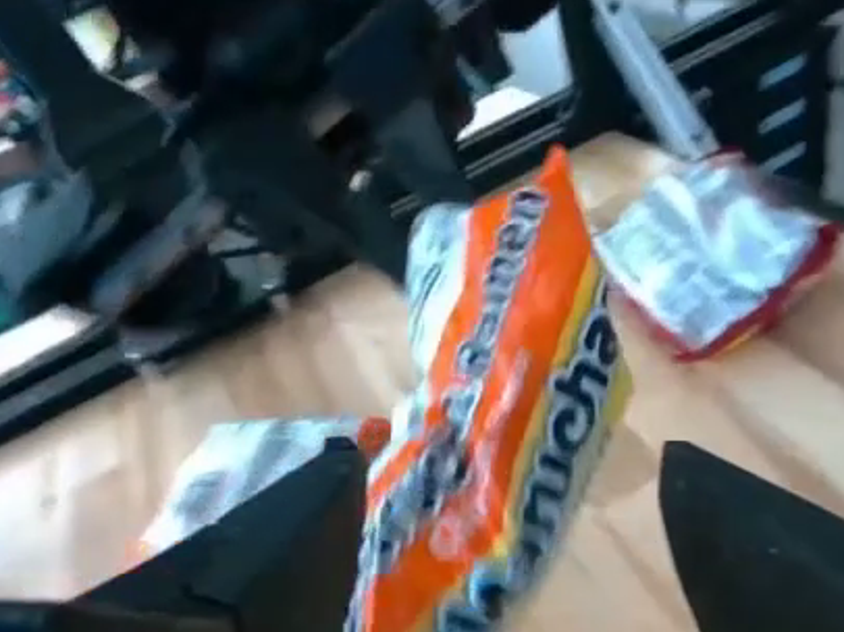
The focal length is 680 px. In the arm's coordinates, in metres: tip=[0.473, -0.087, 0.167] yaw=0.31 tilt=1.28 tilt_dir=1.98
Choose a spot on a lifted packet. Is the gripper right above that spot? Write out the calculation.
Lifted packet: at (489, 420)
Spot straight below the gripper: (549, 533)
Offset right in the image ~ -0.006 m
Offset up in the image ~ 0.014 m
Image right, in the arm's axes = (cos(yaw), sin(yaw)) = (cos(0.31), sin(0.31)) = (0.952, 0.305)
Image up, in the arm's axes = (-sin(yaw), cos(yaw)) = (-0.305, 0.952)
Move = offset right * image right + offset up * image up = -0.006 * (0.952, 0.305) + 0.014 * (-0.305, 0.952) = (-0.010, 0.011) m
Target = tip + move = (0.473, -0.087) + (-0.010, 0.011) = (0.463, -0.076) m
Distance to move = sqrt((-0.010)**2 + 0.011**2) = 0.015 m
Lined up (within 0.02 m)? 0.015 < 0.02, so yes
